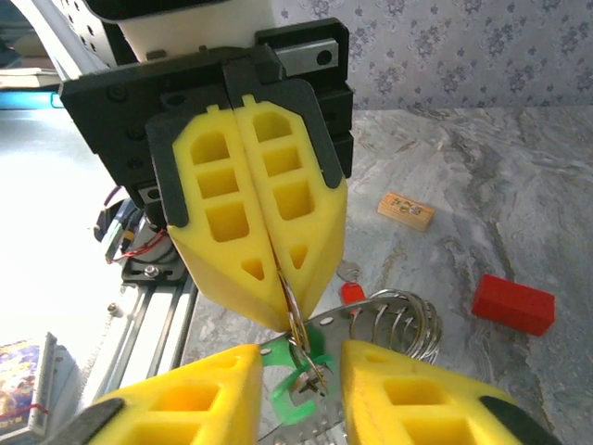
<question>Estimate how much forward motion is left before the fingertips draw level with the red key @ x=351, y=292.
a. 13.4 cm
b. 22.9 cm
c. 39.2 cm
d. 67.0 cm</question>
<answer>b</answer>
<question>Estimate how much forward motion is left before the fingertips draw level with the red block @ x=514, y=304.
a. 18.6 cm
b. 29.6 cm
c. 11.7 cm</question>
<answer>a</answer>
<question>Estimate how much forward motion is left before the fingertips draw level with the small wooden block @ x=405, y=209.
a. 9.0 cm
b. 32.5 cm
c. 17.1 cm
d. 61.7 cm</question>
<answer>b</answer>
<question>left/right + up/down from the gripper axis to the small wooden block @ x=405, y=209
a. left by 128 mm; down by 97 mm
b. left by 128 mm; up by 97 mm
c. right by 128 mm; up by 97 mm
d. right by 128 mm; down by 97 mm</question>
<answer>d</answer>
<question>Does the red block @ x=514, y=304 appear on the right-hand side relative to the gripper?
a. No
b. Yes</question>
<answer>b</answer>
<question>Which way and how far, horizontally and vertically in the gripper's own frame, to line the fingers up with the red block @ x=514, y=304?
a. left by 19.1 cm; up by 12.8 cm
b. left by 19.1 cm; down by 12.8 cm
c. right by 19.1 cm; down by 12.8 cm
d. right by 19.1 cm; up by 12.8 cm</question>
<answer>c</answer>
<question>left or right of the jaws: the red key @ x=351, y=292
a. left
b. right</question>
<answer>b</answer>
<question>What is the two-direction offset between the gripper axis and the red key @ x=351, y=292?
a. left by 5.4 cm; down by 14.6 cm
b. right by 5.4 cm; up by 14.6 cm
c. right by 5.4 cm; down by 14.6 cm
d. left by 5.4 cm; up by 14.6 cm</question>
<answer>c</answer>
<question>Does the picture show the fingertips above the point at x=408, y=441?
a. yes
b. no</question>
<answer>a</answer>
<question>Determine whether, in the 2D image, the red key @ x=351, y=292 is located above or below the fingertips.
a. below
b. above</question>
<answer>b</answer>
